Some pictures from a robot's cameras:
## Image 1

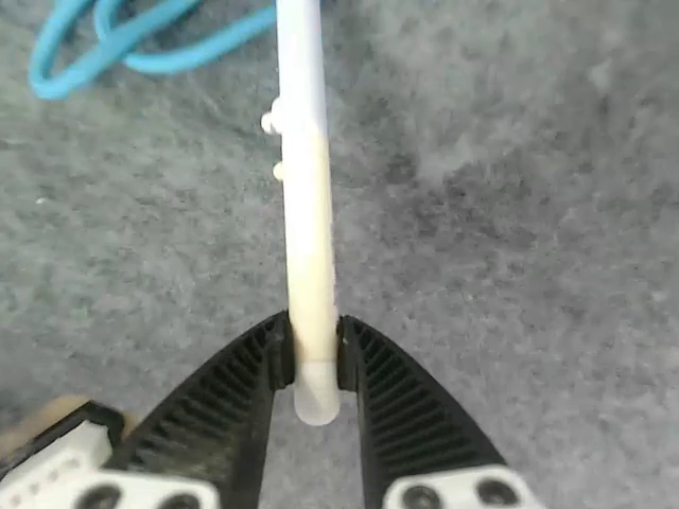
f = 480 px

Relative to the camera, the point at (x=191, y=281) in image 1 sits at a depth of 7.0 inches.
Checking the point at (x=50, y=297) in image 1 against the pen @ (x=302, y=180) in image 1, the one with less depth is the pen @ (x=302, y=180) in image 1.
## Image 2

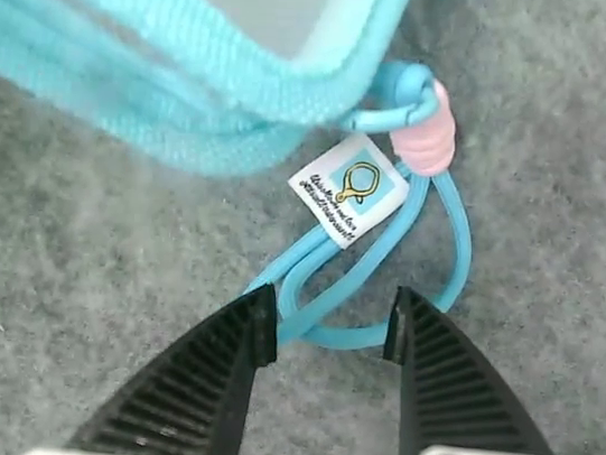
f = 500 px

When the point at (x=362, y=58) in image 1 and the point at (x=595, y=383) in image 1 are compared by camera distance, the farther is the point at (x=595, y=383) in image 1.
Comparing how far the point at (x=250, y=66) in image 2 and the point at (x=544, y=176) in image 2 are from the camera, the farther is the point at (x=544, y=176) in image 2.
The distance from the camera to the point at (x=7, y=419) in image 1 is 7.7 inches.
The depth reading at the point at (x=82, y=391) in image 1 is 7.6 inches.
